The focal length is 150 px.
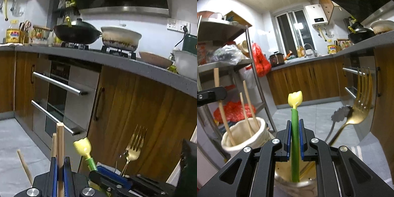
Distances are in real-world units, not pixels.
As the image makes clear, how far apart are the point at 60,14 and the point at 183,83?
1.66 meters

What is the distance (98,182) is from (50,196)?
134 millimetres

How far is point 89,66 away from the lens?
692mm

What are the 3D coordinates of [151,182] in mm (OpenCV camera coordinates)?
(90, 122, 205)

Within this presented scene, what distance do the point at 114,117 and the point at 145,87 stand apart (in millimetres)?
184

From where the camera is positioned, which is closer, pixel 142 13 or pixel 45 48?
pixel 45 48

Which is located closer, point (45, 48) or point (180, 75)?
point (180, 75)

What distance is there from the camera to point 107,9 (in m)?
1.17

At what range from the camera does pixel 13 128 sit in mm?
1297

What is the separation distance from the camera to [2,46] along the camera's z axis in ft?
3.79

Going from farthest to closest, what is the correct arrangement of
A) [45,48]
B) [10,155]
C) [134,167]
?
[10,155], [45,48], [134,167]

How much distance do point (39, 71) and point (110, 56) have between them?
621mm

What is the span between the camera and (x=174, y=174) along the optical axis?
0.35 m

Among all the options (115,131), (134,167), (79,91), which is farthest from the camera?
(79,91)

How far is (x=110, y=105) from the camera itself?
0.63 m

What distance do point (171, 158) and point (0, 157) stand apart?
1.08 meters

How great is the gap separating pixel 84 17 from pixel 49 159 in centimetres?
137.5

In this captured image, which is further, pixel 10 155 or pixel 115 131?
pixel 10 155

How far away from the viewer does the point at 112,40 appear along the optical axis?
82.1cm

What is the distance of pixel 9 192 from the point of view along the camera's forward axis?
65.8 cm

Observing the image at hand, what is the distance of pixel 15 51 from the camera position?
50.27 inches

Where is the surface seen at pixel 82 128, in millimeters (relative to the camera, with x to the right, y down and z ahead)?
(-78, 150, 751)

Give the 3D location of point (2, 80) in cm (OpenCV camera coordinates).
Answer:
(-90.0, -20.5, 126.7)
